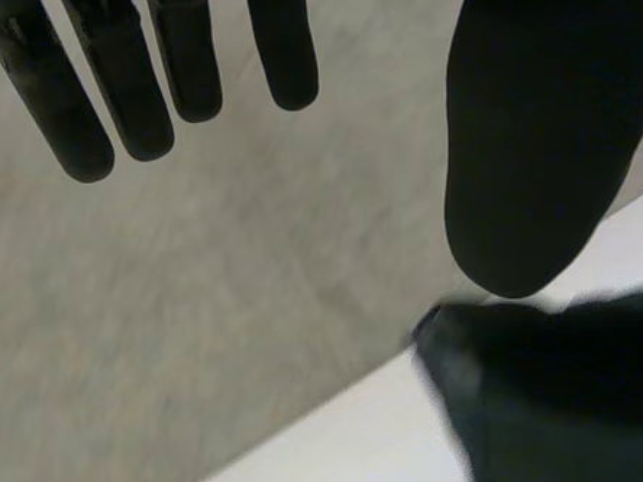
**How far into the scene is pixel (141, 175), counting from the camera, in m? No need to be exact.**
About 0.65 m.

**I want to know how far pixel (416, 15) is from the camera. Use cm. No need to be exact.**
78 cm.

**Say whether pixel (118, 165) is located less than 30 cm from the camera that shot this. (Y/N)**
N

